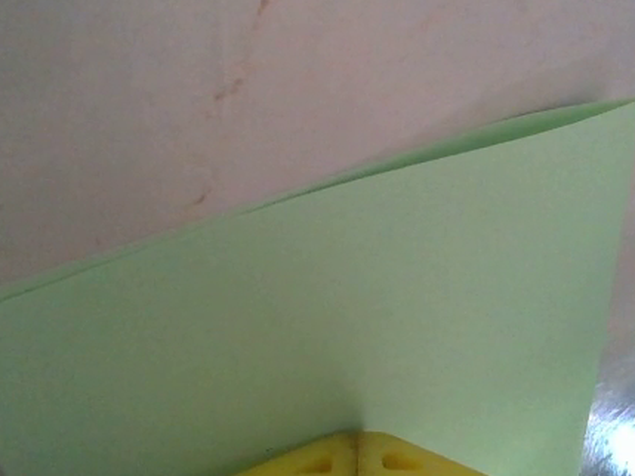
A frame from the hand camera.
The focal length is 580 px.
Depth to the sheet located at x=317, y=323, please. (in centimeters) A rough figure will do. Format: JSON
Answer:
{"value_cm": 8}
Depth to point x=532, y=291, please. (in centimeters) A rough figure will do. Format: JSON
Answer:
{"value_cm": 10}
Depth to point x=541, y=325, please. (in centimeters) A rough figure will do. Format: JSON
Answer:
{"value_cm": 11}
Depth to point x=466, y=93, please. (in centimeters) A rough figure will do. Format: JSON
Answer:
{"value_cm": 8}
